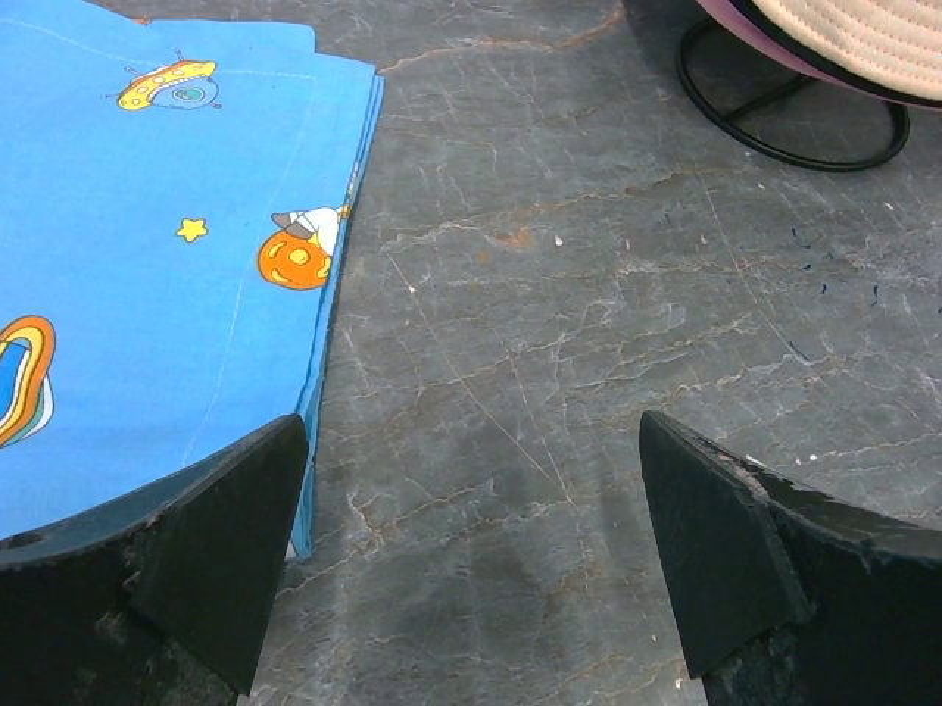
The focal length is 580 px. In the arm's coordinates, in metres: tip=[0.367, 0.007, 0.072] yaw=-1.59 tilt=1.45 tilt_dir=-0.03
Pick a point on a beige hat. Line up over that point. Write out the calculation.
Beige hat: pixel (885, 40)
Where the gripper would land: (455, 499)
Gap right in the image ≈ 0.168 m
Gap up in the image ≈ 0.167 m
Image right, in the arm's axes = (cos(yaw), sin(yaw)) = (cos(-1.59), sin(-1.59)) = (-0.019, -1.000)
Image up, in the arm's axes = (-sin(yaw), cos(yaw)) = (1.000, -0.019)
Move = gap right × image right + gap up × image up = 0.168 × (-0.019, -1.000) + 0.167 × (1.000, -0.019) = (0.164, -0.171) m
Goal = tip + move = (0.367, 0.007) + (0.164, -0.171) = (0.531, -0.164) m
Distance to move = √(0.164² + (-0.171)²) = 0.237 m
Lined up already (within 0.02 m)? 0.237 ≥ 0.02, so no
